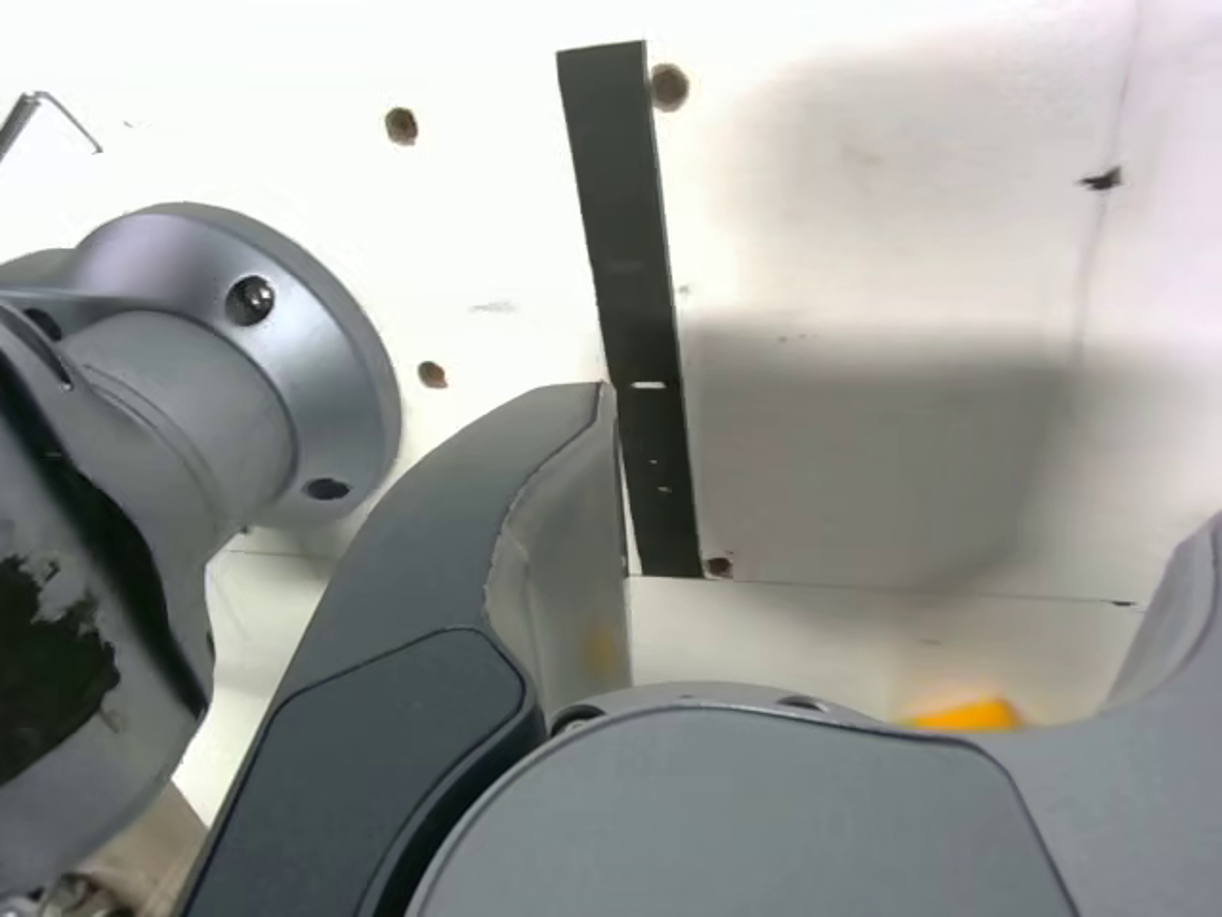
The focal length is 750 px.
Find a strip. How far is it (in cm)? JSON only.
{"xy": [636, 316], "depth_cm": 19.0}
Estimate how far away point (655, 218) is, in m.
0.175
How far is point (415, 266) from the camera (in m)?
0.196
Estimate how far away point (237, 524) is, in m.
0.195
